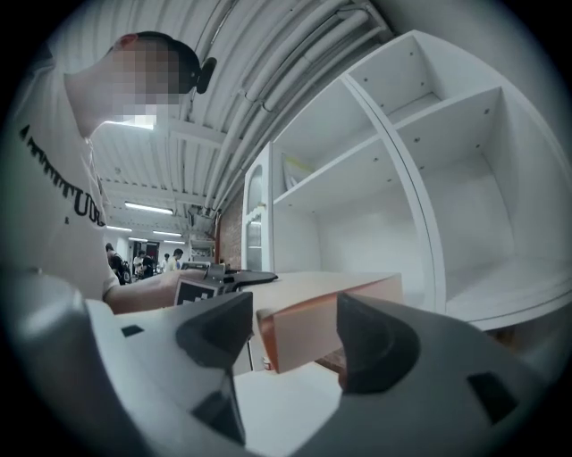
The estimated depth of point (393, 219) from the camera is 14 inches.
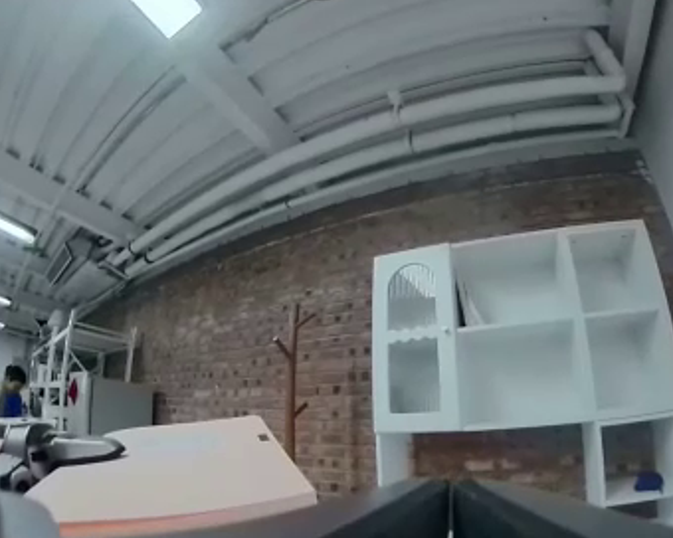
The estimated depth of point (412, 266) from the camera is 41 inches.
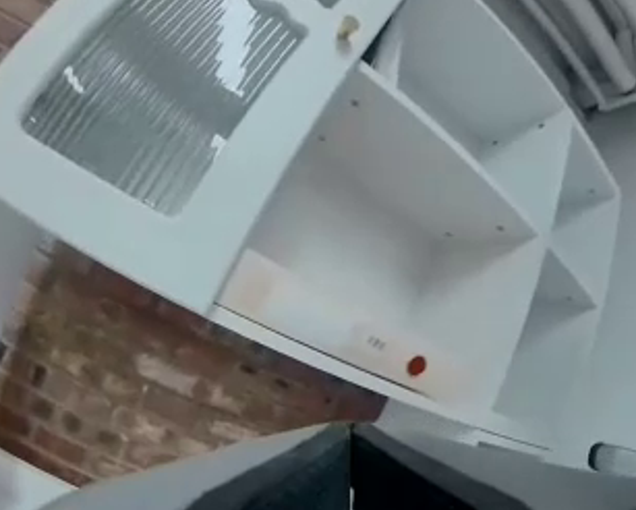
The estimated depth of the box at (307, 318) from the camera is 12 inches.
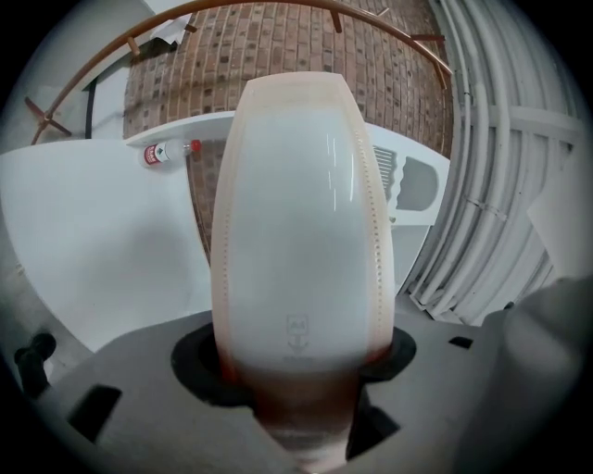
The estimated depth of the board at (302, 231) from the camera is 3 inches.
